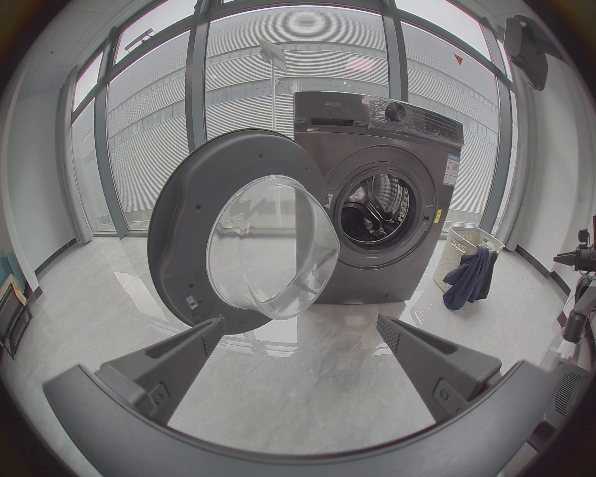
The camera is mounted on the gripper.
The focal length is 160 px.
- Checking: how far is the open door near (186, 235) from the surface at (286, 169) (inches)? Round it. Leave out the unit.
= 8
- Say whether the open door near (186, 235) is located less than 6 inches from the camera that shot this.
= No.
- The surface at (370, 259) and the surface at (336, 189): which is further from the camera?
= surface at (370, 259)
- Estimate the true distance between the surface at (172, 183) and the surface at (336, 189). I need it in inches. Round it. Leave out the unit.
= 17
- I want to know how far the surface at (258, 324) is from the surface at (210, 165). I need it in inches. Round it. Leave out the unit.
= 14
